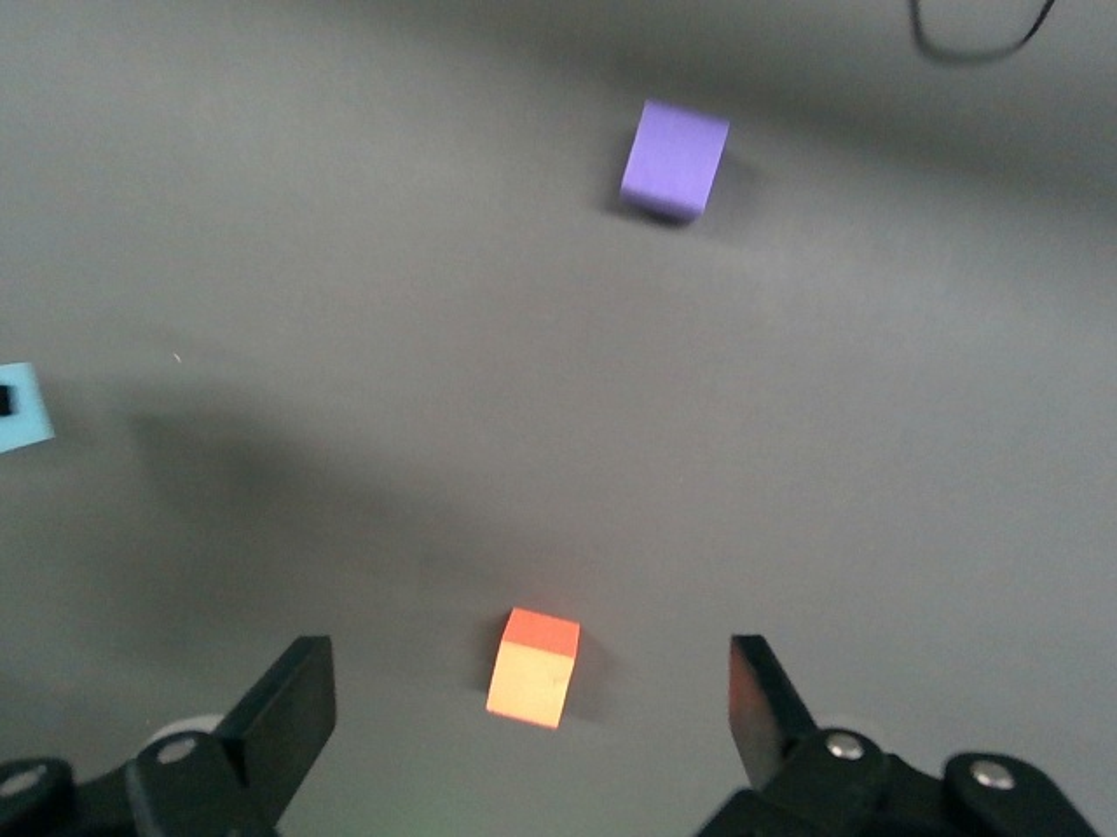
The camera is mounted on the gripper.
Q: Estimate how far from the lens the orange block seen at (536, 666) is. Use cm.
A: 53.2 cm
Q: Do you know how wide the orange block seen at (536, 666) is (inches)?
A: 2.4 in
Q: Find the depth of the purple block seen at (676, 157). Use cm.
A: 46.8 cm
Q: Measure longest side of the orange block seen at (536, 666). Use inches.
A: 3.5 in
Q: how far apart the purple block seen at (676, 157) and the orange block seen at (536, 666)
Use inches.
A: 15.6 in
